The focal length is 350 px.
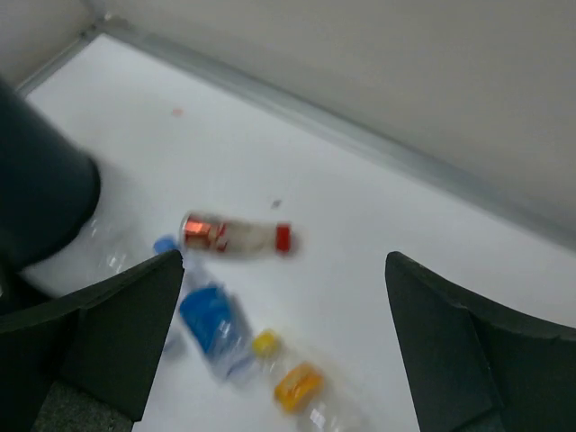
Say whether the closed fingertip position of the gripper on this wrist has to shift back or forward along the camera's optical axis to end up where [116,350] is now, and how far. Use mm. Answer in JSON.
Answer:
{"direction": "back", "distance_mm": 53}

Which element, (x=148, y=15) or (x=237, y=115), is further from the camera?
(x=148, y=15)

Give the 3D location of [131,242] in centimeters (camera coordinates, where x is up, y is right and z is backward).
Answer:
(-4.4, -24.8, -53.0)

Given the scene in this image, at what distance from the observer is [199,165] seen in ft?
1.916

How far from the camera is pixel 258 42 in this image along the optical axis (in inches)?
22.63

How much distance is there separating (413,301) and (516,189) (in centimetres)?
47.3

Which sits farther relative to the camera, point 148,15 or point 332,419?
point 148,15

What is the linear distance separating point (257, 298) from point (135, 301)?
1.242 feet

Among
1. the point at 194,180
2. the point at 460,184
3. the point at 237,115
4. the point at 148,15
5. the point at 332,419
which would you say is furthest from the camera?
the point at 148,15

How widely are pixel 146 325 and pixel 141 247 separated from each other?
449 millimetres

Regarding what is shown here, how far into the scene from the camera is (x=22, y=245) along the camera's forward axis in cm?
49.6

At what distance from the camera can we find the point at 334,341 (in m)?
0.441

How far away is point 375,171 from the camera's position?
54.8 cm

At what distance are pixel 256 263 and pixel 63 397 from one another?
424mm

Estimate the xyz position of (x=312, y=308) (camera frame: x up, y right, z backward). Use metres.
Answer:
(-0.124, 0.022, -0.463)

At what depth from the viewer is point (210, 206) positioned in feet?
1.791

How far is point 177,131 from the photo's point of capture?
62.2cm

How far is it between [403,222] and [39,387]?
48.3 centimetres

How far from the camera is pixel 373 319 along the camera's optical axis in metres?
0.449

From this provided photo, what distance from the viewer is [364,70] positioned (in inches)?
19.12

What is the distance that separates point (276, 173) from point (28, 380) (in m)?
0.507

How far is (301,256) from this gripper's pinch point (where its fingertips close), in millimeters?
349

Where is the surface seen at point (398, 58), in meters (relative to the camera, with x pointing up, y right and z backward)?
(0.193, 0.127, -0.437)

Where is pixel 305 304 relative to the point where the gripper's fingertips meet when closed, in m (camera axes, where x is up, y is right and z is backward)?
(-0.101, 0.018, -0.316)

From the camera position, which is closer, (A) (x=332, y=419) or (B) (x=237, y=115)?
(A) (x=332, y=419)

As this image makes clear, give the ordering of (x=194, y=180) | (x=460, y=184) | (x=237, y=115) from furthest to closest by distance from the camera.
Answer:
(x=237, y=115) > (x=194, y=180) > (x=460, y=184)

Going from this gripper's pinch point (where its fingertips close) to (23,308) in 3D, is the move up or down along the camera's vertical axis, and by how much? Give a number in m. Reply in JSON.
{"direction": "down", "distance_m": 0.069}
